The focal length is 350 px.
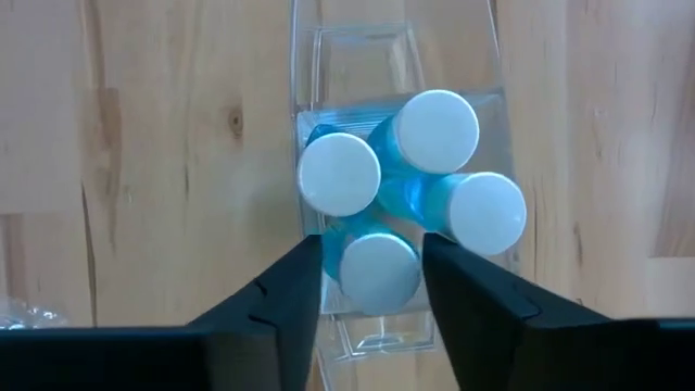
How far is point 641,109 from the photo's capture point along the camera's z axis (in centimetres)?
20.0

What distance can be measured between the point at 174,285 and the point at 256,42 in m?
0.141

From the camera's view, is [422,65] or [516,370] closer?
[516,370]

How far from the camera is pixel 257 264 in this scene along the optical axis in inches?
7.78

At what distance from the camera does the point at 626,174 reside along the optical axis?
7.93 inches

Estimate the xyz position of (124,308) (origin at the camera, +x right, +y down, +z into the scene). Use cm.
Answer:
(-12.3, 6.5, 19.6)

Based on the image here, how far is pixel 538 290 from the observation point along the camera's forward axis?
68mm

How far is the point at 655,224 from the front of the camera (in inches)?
8.01

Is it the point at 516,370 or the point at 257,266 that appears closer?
the point at 516,370

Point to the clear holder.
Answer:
(396, 65)

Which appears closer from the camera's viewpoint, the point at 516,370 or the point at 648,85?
the point at 516,370

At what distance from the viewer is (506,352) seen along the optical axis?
0.061m

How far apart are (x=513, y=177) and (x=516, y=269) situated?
5.3cm

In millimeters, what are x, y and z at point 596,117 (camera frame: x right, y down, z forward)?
(143, -42, 199)

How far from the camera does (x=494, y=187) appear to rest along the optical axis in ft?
0.329

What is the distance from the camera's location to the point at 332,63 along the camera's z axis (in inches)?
7.55

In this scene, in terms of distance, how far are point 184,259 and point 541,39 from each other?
23.4 centimetres

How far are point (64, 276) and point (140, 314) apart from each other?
0.151 ft
